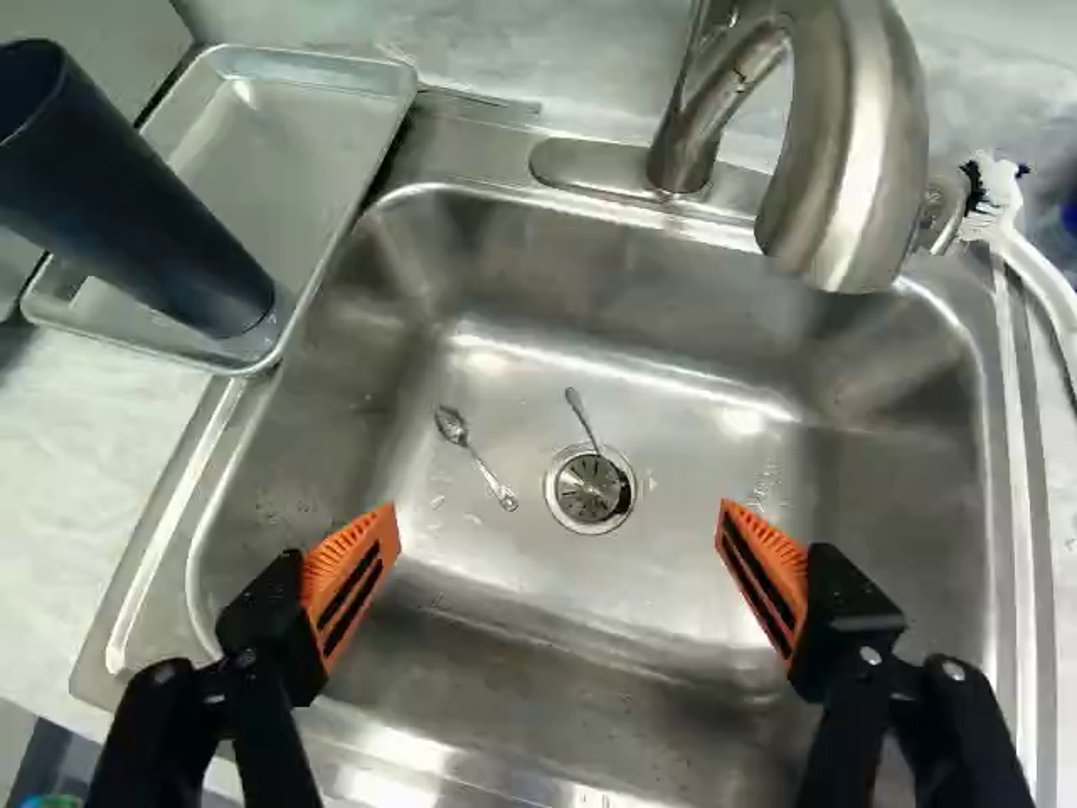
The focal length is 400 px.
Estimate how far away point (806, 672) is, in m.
0.116
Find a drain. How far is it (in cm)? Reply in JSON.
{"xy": [589, 487], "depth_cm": 49.7}
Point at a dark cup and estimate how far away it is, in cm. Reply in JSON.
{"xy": [165, 265], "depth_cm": 24.2}
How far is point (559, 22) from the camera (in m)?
0.334
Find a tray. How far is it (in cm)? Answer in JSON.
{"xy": [278, 135], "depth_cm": 38.2}
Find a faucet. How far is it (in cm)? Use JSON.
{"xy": [838, 211], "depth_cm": 13.0}
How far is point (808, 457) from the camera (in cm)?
46.6
